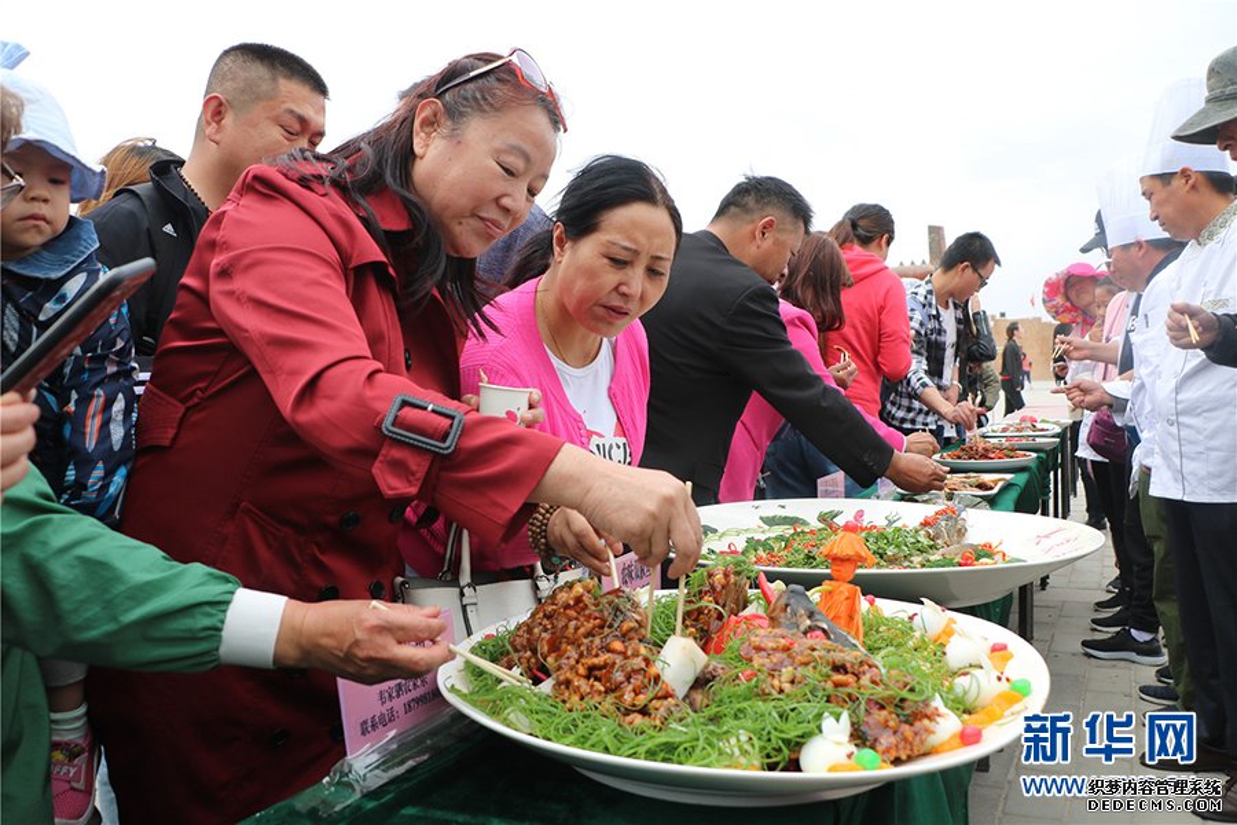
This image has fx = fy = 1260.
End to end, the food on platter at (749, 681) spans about sixty-one centimetres.
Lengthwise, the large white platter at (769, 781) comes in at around fifty-eight centimetres.
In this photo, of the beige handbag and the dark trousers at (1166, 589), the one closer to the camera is the beige handbag.
